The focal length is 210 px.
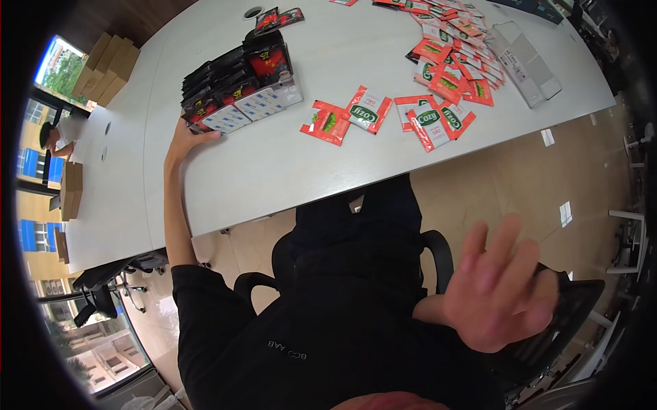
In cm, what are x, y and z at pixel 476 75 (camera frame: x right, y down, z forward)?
(28.3, -23.6, 31.6)

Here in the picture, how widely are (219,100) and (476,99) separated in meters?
0.464

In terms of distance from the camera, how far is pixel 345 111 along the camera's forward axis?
0.337m

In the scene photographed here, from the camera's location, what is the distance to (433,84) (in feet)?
1.057

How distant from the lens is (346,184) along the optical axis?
1.093ft

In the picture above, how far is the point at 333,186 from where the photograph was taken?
334 mm

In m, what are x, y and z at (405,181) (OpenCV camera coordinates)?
(0.196, -0.024, 0.598)

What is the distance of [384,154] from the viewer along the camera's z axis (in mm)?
331

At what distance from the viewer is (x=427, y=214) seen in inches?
40.76

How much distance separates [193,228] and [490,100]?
652 millimetres

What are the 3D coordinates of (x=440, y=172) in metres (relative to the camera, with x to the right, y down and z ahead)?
(0.518, -0.091, 0.991)

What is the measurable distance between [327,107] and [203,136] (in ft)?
0.770

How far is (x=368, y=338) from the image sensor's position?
38.5 cm

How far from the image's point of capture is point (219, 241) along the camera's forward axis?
3.406 feet

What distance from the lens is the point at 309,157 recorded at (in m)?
0.339

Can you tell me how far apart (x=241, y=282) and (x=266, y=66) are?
1.797 ft

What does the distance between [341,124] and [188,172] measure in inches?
12.75
